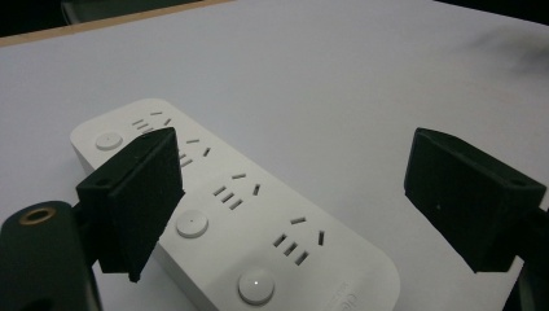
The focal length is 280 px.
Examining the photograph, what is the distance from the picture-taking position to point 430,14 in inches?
20.03

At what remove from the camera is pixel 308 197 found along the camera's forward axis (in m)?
0.188

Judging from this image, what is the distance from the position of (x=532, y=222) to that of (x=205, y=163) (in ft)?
0.465

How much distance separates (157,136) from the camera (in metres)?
0.092

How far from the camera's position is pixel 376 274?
0.121 m

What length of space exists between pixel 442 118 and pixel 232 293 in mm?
247

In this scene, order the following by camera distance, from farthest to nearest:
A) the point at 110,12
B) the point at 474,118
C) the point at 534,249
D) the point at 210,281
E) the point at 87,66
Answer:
the point at 110,12 > the point at 87,66 > the point at 474,118 > the point at 210,281 > the point at 534,249

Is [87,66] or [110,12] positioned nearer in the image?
[87,66]

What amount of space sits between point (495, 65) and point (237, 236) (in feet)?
1.323

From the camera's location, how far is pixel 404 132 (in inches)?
9.62

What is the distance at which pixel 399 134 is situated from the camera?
0.243 meters

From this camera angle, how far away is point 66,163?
0.203 m

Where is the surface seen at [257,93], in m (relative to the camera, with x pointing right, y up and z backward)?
(-0.018, 0.062, -0.283)

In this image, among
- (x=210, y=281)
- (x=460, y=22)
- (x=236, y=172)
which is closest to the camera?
(x=210, y=281)

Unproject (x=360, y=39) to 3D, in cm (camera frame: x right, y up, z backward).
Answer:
(12.4, 16.8, -40.5)

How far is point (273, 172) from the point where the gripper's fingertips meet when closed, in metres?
0.093

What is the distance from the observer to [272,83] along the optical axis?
0.300 metres

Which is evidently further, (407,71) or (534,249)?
(407,71)

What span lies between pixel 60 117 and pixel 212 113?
132mm

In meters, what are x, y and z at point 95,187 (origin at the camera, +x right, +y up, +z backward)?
(-0.041, -0.007, -0.064)

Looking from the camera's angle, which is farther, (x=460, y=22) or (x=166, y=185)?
(x=460, y=22)

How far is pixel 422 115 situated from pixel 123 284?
0.270m

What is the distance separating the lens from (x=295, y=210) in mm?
144

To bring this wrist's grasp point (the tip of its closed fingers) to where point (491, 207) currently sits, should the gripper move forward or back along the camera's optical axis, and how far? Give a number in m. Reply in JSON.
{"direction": "back", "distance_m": 0.043}

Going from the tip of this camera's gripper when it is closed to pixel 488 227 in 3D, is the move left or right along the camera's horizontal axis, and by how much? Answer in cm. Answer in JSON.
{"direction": "right", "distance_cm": 4.3}

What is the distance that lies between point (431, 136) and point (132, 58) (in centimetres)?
34.4

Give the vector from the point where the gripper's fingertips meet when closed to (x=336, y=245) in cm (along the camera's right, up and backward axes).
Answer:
(1.9, -4.0, -1.8)
